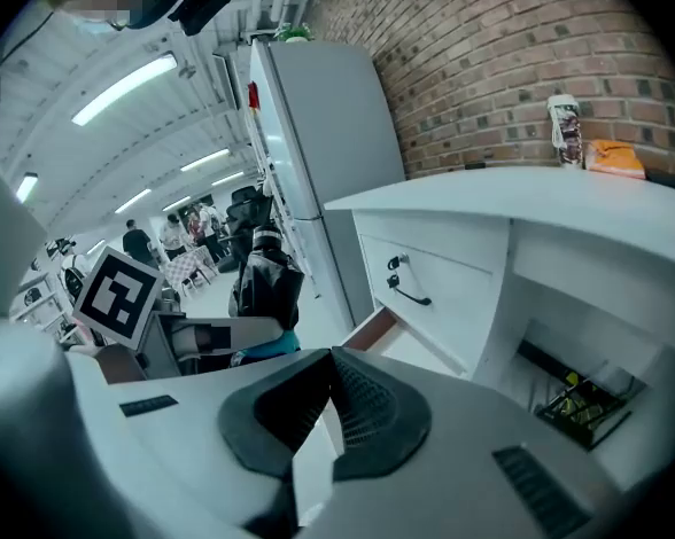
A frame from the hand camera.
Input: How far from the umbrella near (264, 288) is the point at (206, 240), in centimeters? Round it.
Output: Somewhere around 388 cm.
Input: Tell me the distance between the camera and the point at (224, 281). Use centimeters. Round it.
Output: Looks like 266 cm.
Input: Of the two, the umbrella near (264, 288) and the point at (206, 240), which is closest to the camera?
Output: The umbrella near (264, 288).
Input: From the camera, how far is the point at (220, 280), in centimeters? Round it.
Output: I'd say 275 cm.
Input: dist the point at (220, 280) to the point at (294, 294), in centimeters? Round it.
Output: About 330 cm apart.
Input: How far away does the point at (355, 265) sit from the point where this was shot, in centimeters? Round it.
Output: The point at (355, 265) sits about 81 cm away.
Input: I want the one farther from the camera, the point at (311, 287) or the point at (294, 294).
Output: That's the point at (311, 287).
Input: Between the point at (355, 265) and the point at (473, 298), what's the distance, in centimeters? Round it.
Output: My estimate is 63 cm.
